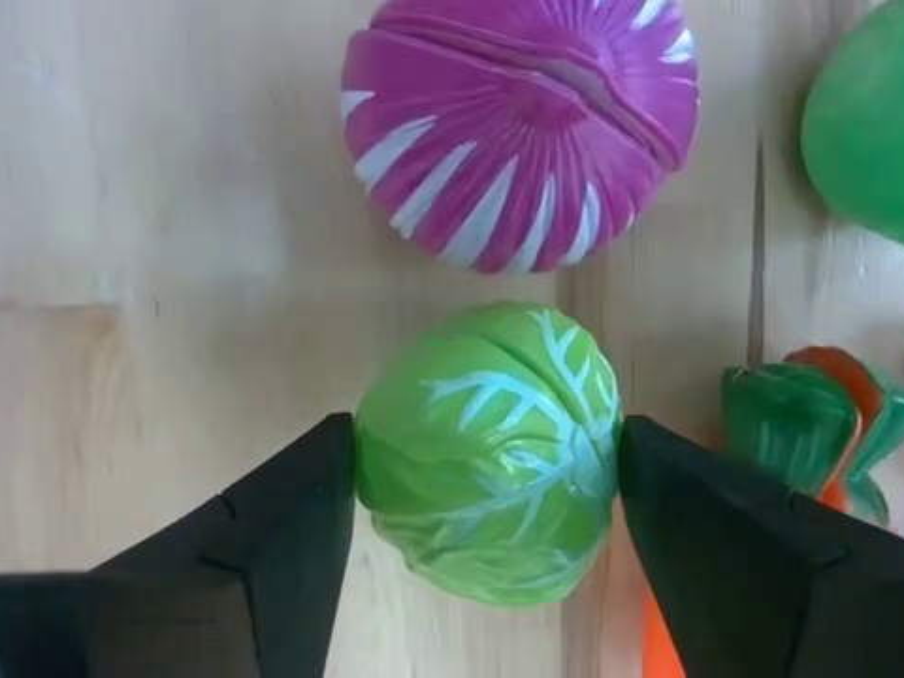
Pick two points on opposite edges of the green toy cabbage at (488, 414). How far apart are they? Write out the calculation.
Real size ~ 5.2 cm
Edge pixels: (474, 600), (497, 303)
Size in the image = sqrt((497 - 474)**2 + (600 - 303)**2) = 298 px
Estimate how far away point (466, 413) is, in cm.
9.6
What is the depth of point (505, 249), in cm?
10.1
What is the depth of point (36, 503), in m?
0.140
